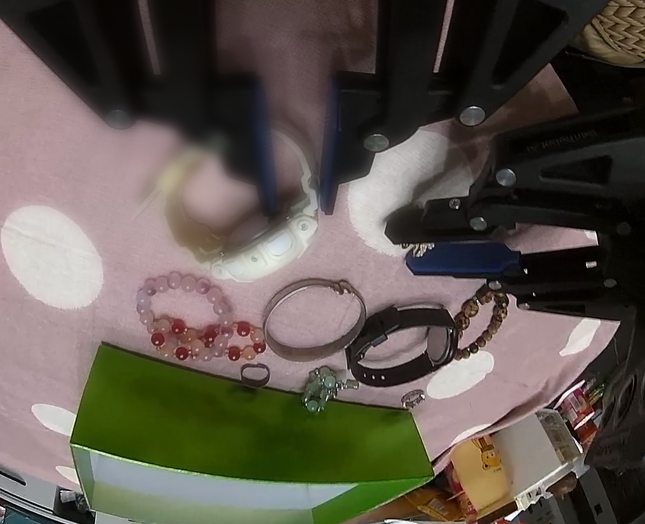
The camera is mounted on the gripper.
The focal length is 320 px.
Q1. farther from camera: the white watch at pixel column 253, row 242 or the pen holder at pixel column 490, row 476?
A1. Looks like the pen holder.

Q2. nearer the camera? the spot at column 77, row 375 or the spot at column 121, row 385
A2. That would be the spot at column 121, row 385.

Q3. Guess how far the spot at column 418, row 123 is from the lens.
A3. 3.0 inches.

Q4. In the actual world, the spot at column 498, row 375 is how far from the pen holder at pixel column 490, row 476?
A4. About 7.4 inches apart.

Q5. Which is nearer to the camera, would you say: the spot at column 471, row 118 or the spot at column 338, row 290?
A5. The spot at column 471, row 118 is closer to the camera.

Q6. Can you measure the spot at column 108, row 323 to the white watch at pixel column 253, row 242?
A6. Best guess: 4.7 inches.

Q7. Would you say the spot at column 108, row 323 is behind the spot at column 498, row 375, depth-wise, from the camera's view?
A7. no

